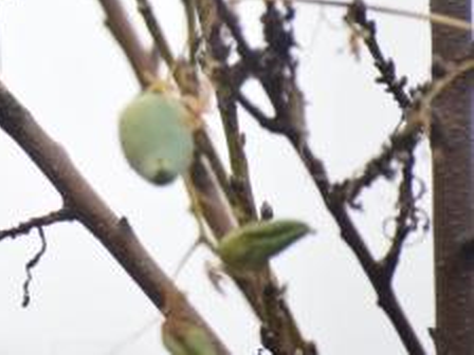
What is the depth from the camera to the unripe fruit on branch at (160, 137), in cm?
427.0
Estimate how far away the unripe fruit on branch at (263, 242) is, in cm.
427.0
